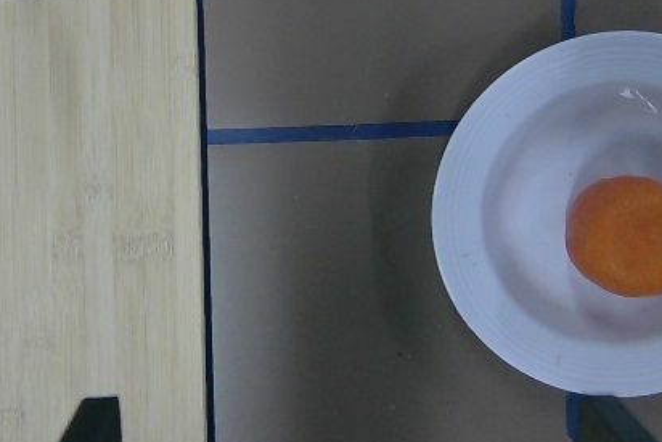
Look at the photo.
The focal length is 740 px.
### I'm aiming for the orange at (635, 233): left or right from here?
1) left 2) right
2

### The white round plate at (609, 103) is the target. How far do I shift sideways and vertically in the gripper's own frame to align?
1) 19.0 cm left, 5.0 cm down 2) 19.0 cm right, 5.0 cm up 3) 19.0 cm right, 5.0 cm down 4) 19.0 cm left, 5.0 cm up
2

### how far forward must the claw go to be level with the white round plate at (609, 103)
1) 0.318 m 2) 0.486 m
1

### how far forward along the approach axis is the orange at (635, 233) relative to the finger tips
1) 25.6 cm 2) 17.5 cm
1

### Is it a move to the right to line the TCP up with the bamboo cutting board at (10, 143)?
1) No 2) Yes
1

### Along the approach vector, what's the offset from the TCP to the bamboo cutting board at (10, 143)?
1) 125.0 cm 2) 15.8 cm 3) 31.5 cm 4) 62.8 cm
3

